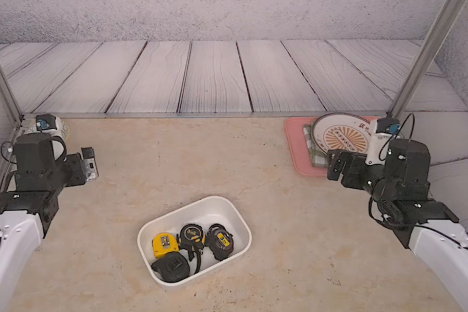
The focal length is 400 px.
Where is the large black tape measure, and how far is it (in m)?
(173, 266), 0.879 m
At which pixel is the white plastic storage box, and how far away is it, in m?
(215, 210), 0.968 m
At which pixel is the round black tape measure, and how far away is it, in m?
(192, 237), 0.930 m
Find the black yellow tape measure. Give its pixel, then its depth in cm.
(220, 242), 91.8 cm
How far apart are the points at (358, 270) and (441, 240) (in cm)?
40.8
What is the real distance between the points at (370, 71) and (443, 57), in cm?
18.0
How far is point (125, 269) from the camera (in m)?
0.92
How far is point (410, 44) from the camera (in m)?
1.09
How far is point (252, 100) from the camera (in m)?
1.24
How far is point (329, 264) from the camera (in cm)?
92.9
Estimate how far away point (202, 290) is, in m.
0.89
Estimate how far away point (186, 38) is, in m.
1.08
